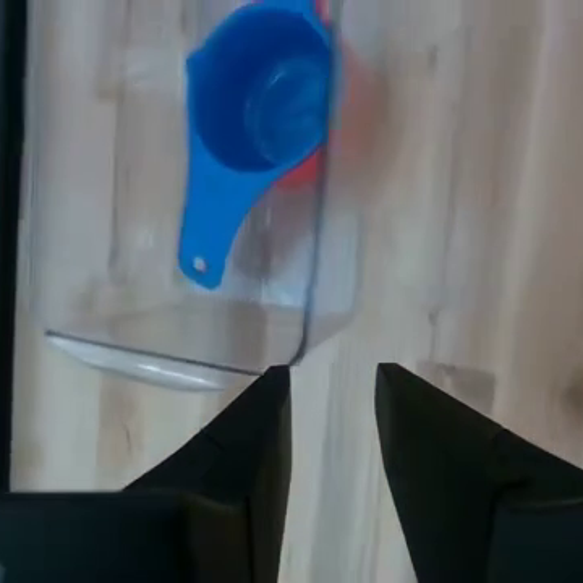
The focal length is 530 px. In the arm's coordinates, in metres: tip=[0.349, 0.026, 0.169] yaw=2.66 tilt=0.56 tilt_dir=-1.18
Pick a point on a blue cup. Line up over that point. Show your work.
Blue cup: at (251, 106)
Spot straight below the gripper: (453, 333)
Gap right in the image ≈ -0.096 m
Gap up in the image ≈ 0.121 m
Image right, in the arm's axes = (cos(yaw), sin(yaw)) = (cos(2.66), sin(2.66)) = (-0.886, 0.463)
Image up, in the arm's axes = (-sin(yaw), cos(yaw)) = (-0.463, -0.886)
Move = gap right × image right + gap up × image up = -0.096 × (-0.886, 0.463) + 0.121 × (-0.463, -0.886) = (0.029, -0.152) m
Target = tip + move = (0.349, 0.026) + (0.029, -0.152) = (0.378, -0.126) m
Length of the move = √(0.029² + (-0.152)²) = 0.155 m
Lined up already (within 0.02 m)? 0.155 ≥ 0.02, so no
